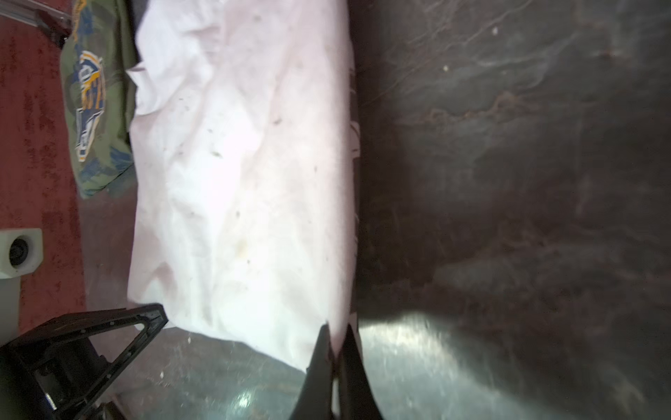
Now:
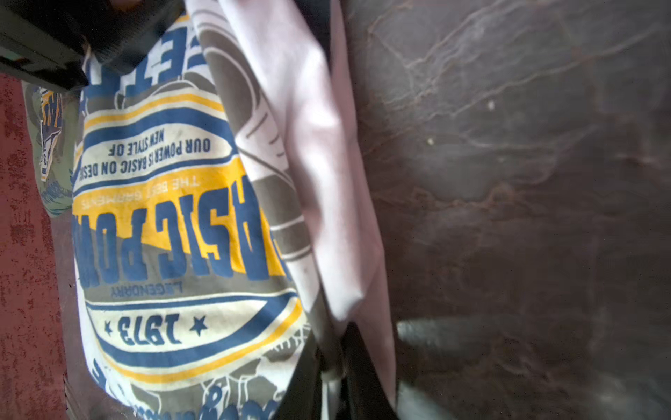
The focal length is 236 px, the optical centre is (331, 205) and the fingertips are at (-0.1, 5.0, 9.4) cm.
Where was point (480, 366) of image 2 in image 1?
[489, 248]
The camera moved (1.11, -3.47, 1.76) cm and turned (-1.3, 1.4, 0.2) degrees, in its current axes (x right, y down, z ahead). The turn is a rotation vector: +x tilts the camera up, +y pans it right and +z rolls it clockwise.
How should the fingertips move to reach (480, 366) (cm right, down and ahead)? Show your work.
Same point in image 1: (489, 248)
Lens distortion: small
With the camera's turn undone = (489, 248) rotated by (1.3, -1.4, -0.2) degrees = (480, 241)
Parallax in y = 241 − 366 = -125 px
Pixels from centre = 241 − 205 = 36 px
Depth = (focal length × move down − pixels from centre × move ahead) ÷ parallax = (236 × (-3.47) − 36 × 1.76) ÷ (-125) = (-818.92 − 63.36) ÷ (-125) = -882.28 ÷ (-125) = 7.1 cm
Right of the camera ≈ 4.5 cm
Down from the camera ≈ 4.5 cm
From the fingertips = (right, down, depth) − fingertips = (4.5, 4.5, 7.1) − (-0.1, 5.0, 9.4) = (4.6, -0.5, -2.3) cm
Is that point where the fingertips would close? maybe
